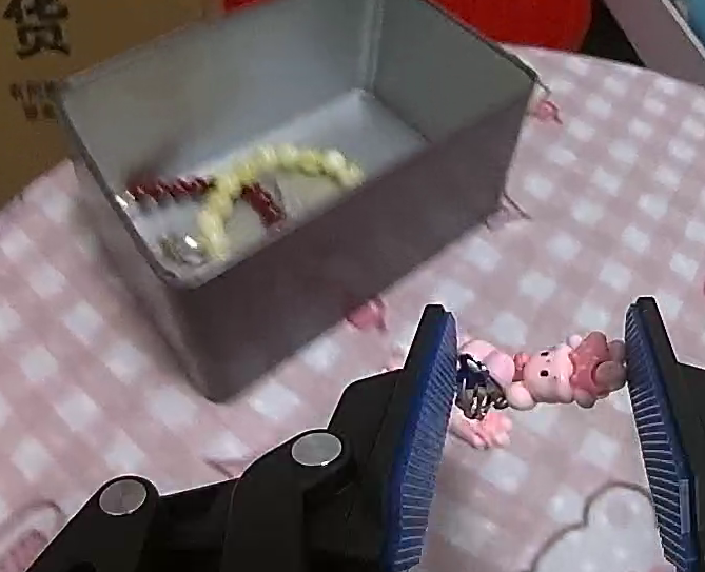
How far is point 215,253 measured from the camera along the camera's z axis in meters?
0.236

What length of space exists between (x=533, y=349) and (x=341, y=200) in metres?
0.098

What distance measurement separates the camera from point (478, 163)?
0.223 meters

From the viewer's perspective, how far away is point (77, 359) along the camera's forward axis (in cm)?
22.0

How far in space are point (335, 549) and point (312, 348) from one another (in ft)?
0.503

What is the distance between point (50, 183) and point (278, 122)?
0.108 m

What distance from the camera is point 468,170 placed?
22.0cm

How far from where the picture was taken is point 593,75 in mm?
325

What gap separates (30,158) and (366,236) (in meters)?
0.949

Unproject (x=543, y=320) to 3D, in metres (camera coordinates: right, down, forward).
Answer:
(0.071, 0.014, 0.238)

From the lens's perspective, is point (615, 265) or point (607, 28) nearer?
point (615, 265)

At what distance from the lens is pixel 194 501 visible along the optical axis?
3.40 inches

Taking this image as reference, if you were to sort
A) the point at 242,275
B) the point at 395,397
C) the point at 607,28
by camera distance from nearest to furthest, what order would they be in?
the point at 395,397
the point at 242,275
the point at 607,28

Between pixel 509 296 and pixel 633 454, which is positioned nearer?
pixel 633 454

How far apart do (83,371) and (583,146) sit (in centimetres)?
24.0

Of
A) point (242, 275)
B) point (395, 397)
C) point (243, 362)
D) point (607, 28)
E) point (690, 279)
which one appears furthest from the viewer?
point (607, 28)

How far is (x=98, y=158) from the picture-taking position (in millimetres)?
229

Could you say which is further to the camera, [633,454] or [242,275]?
[633,454]

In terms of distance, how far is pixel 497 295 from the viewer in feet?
0.799

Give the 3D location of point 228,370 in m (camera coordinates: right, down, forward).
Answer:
(-0.039, 0.027, 0.201)

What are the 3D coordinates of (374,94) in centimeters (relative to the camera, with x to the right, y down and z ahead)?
(0.9, -9.0, 30.2)

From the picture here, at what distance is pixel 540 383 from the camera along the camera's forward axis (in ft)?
0.403

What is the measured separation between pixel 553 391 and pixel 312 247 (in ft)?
0.283
